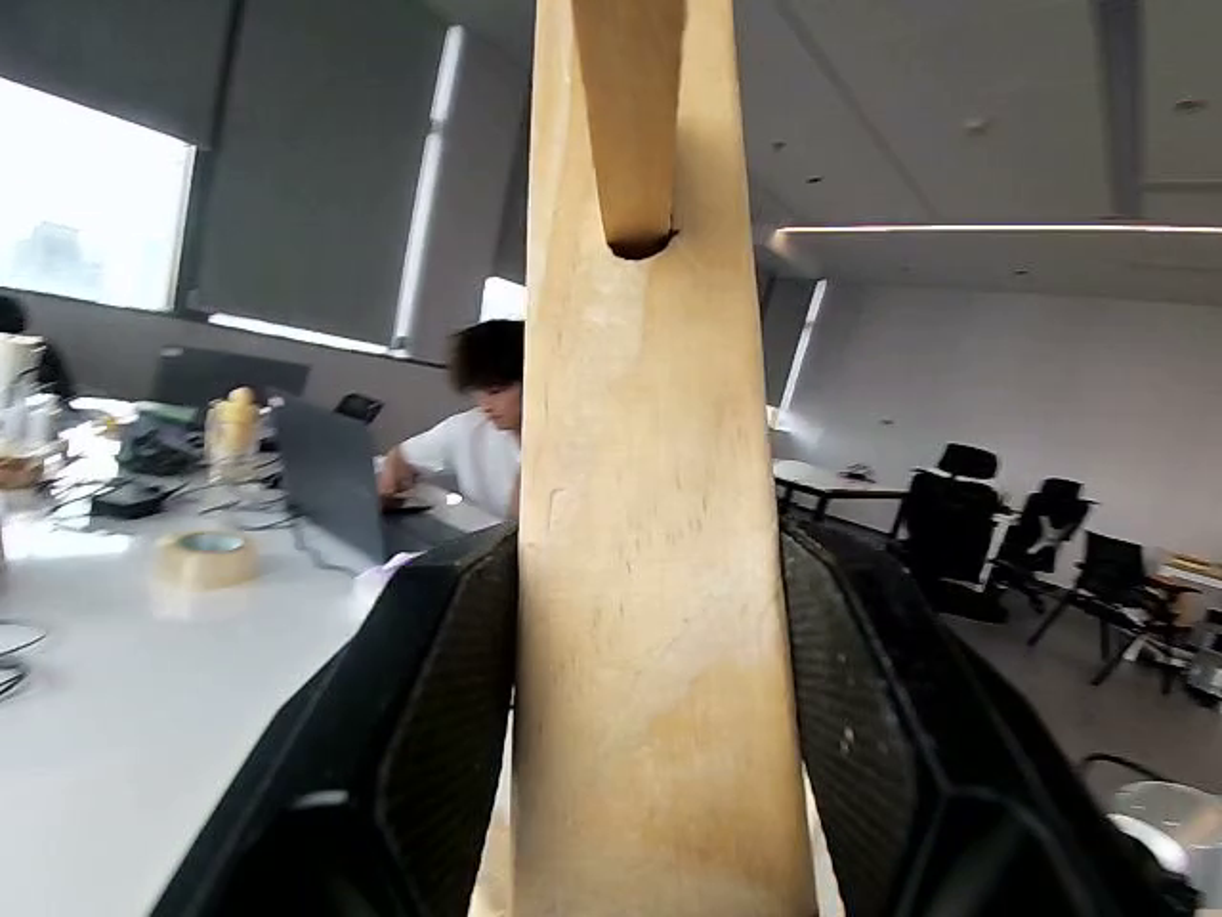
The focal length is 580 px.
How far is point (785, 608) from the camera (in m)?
0.083
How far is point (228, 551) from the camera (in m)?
0.772
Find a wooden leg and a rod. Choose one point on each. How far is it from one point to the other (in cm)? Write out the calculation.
Wooden leg: pixel (657, 535), depth ≈ 8.3 cm
Rod: pixel (631, 115), depth ≈ 6.9 cm
Difference across the image ≈ 5.1 cm
Depth difference = 8.3 - 6.9 = 1.4 cm
Distance = √(difference across the image² + depth difference²) = √(5.1² + 1.4²) = 5.3 cm
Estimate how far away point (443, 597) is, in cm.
6.6
